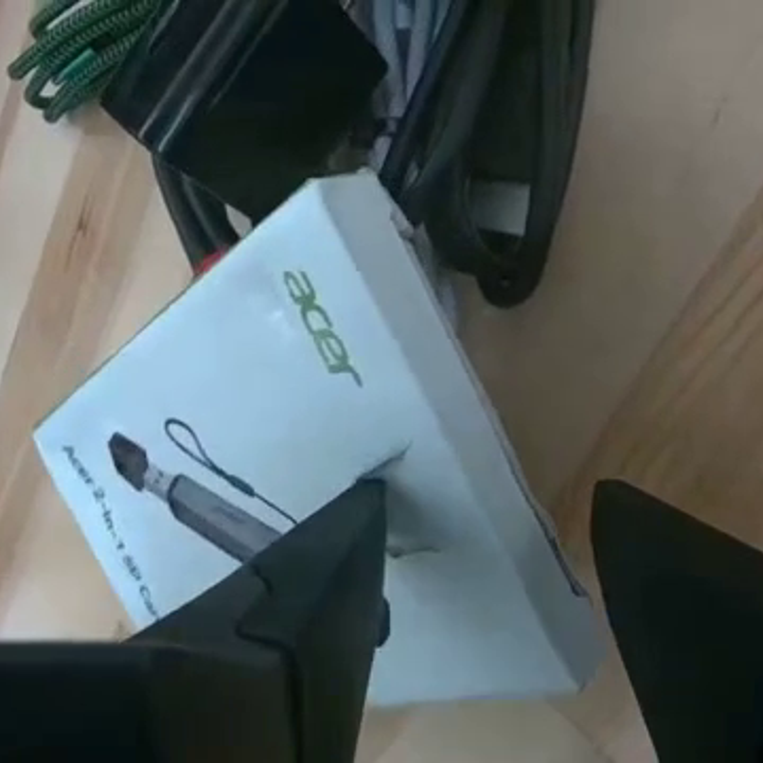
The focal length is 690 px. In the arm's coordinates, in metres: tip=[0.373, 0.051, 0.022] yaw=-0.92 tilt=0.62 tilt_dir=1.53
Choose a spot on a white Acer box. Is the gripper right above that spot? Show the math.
White Acer box: pixel (318, 467)
Where the gripper would land: (492, 503)
Offset right in the picture ≈ -0.022 m
Offset up in the picture ≈ 0.007 m
Picture right, in the arm's axes = (cos(yaw), sin(yaw)) = (cos(-0.92), sin(-0.92)) = (0.606, -0.796)
Picture up, in the arm's axes = (-sin(yaw), cos(yaw)) = (0.796, 0.606)
Move = offset right · picture right + offset up · picture up = -0.022 · (0.606, -0.796) + 0.007 · (0.796, 0.606) = (-0.008, 0.022) m
Target = tip + move = (0.373, 0.051) + (-0.008, 0.022) = (0.365, 0.073) m
Distance to move = √((-0.008)² + 0.022²) = 0.023 m
Lined up (within 0.02 m)? 0.023 ≥ 0.02, so no
